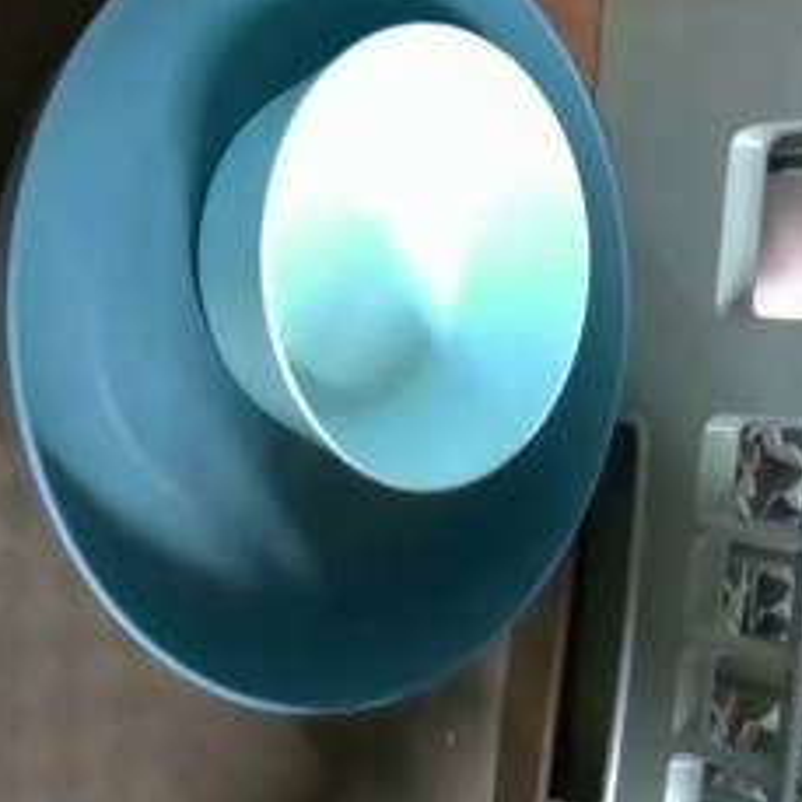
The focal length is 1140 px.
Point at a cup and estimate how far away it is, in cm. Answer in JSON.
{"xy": [397, 201], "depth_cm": 34.1}
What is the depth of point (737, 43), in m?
0.377
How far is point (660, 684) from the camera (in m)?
0.404
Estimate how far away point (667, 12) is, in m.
0.394
